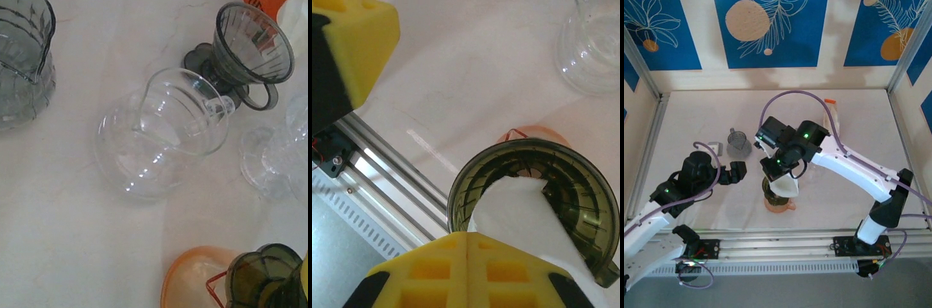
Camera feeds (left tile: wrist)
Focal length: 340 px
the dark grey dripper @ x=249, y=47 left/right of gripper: right
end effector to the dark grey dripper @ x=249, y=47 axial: 0.347 m
